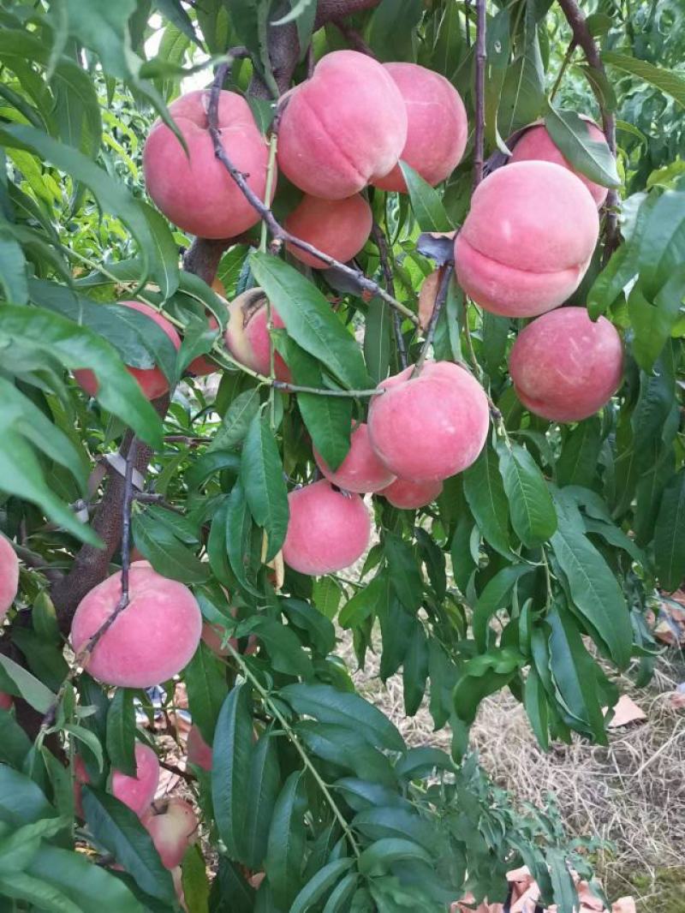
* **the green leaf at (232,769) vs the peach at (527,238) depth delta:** 9.4 centimeters
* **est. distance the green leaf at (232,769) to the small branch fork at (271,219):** 32.5 centimeters
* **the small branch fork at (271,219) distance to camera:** 60.0 centimeters
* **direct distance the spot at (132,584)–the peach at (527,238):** 29.7 centimeters
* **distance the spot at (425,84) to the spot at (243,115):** 11.2 centimeters
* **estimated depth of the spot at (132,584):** 66.9 centimeters
